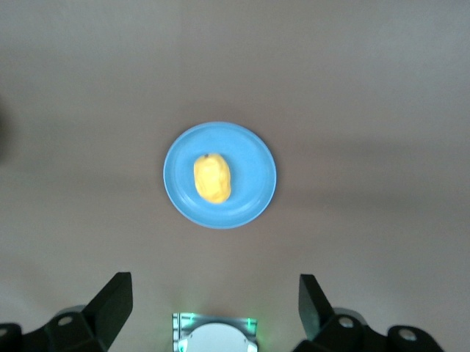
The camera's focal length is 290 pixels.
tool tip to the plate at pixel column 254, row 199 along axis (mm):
360
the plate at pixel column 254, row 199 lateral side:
right
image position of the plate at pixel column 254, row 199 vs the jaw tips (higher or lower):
higher
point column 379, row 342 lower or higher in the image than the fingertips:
lower
